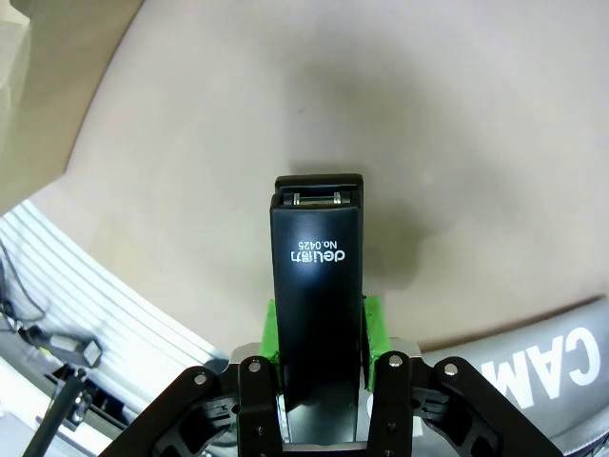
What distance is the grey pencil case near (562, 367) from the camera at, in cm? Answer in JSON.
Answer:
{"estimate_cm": 15.3}
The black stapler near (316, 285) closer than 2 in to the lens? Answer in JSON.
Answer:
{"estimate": false}
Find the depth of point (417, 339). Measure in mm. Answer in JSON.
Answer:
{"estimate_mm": 194}
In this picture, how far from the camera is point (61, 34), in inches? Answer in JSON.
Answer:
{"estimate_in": 3.4}
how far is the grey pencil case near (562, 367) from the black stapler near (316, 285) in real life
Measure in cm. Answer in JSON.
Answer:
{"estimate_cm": 16.8}
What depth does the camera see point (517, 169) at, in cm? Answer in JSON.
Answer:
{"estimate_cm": 13.7}
